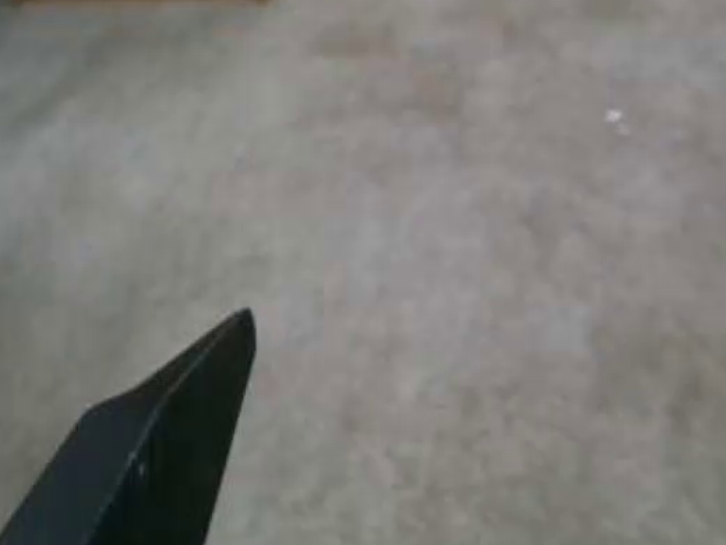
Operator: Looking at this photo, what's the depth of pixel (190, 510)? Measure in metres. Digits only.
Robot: 0.112
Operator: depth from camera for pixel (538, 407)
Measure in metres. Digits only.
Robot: 0.350
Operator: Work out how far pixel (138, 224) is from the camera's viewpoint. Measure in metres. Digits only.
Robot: 0.549
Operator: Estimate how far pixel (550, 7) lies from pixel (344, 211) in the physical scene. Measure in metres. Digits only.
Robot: 0.251
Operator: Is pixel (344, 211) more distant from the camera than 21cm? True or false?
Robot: True
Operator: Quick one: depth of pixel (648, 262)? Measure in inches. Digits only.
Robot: 15.1
